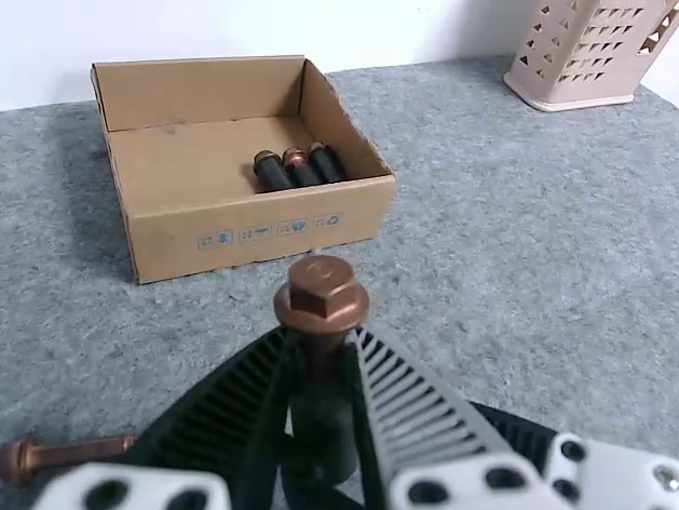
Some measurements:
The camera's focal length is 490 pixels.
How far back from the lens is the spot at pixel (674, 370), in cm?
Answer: Approximately 29.4 cm.
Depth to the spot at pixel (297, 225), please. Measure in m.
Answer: Estimated at 0.285 m.
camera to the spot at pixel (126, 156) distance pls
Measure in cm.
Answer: Looks like 34.0 cm.
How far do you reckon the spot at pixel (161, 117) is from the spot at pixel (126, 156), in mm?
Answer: Best guess: 44 mm.
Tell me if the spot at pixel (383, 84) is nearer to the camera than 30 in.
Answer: Yes.
